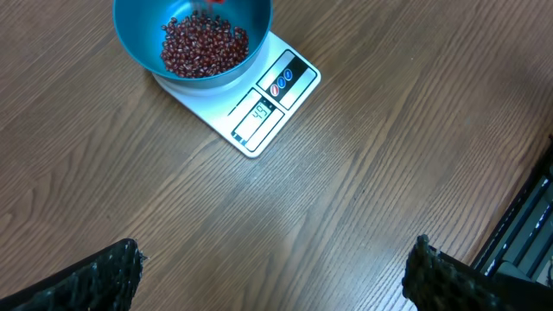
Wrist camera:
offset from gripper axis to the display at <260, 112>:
Left: 2.2 cm, then down: 3.8 cm
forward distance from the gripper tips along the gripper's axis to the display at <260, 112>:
28.1 cm
